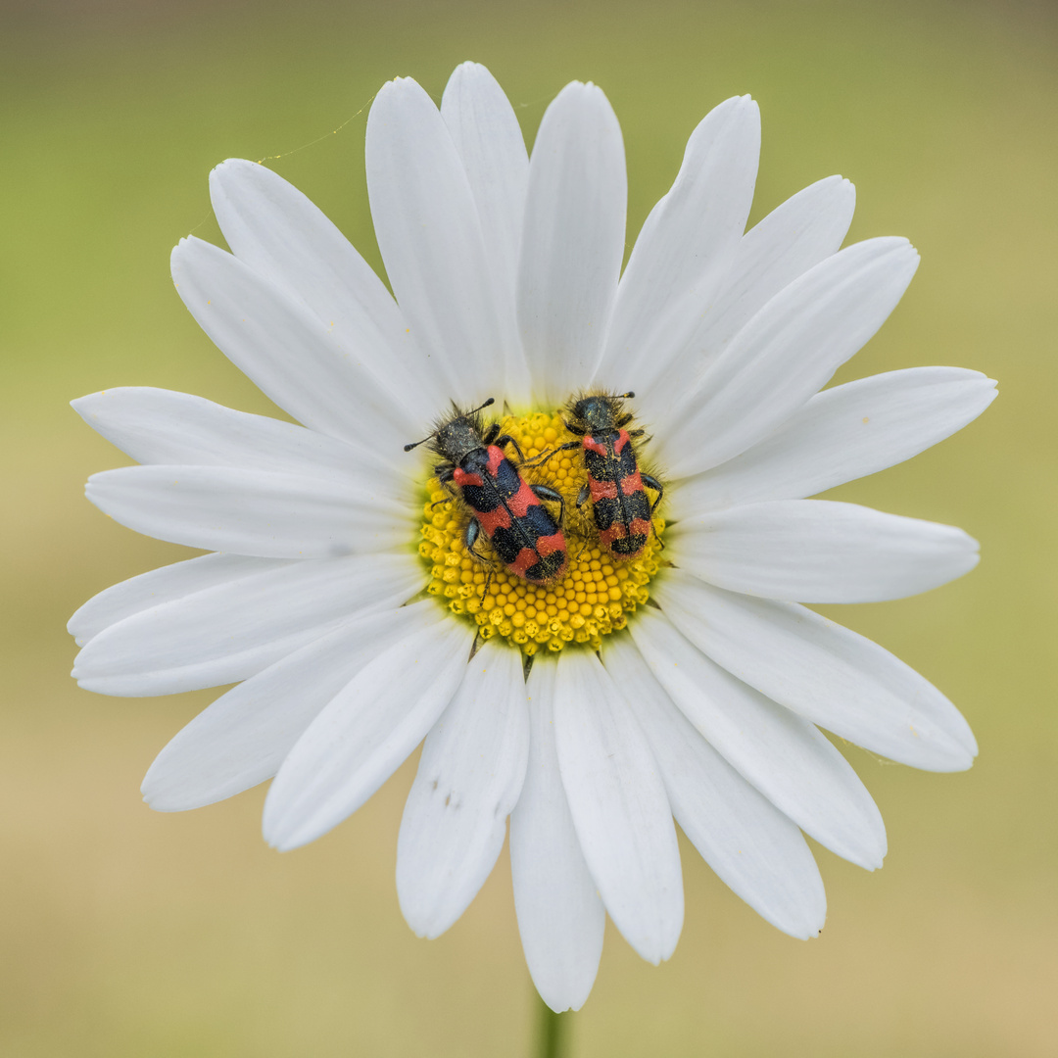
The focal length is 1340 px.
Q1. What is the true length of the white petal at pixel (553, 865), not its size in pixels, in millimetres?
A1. About 20 millimetres.

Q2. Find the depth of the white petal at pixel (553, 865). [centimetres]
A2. About 8 centimetres.

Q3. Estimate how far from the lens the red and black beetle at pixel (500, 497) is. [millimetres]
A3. About 82 millimetres.

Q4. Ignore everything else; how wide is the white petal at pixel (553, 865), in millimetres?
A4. About 4 millimetres.

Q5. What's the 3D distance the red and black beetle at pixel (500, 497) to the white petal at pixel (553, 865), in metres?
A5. About 0.02 metres.

